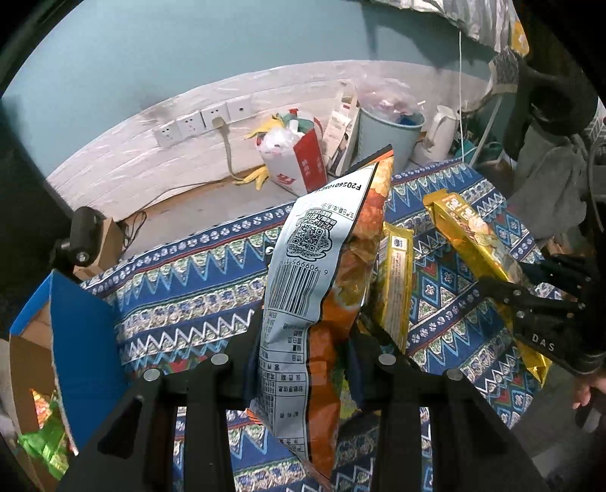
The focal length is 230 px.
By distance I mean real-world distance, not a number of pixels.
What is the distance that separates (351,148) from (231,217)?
0.500 meters

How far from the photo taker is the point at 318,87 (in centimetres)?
64.7

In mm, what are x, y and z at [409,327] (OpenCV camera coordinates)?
(126, 84, 240)

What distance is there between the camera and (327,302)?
8.8cm

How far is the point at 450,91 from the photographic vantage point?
0.741 meters

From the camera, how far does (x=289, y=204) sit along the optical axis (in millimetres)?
293

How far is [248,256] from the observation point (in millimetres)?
273

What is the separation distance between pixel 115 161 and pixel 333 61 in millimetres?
819

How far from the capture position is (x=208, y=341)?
22.6cm

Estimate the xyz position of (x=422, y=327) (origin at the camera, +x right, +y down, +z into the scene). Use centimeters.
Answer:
(14.2, 8.5, 23.8)

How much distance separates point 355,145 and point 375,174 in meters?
0.778

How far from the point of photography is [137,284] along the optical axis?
0.242 m

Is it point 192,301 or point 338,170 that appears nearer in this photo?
point 192,301

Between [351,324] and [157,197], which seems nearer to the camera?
[351,324]

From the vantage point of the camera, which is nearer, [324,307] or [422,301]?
[324,307]

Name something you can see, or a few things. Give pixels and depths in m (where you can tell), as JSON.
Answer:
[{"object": "patterned tablecloth", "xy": [189, 288], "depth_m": 0.252}, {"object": "blue cardboard box", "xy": [76, 341]}, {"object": "orange chip bag", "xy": [326, 242], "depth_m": 0.094}, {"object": "white kettle", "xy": [439, 133], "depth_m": 0.785}, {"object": "red-and-white bag", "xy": [295, 159], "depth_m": 0.614}, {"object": "pale blue bin", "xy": [390, 133], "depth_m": 0.628}]

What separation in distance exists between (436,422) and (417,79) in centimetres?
110.2

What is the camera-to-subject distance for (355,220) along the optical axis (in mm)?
96
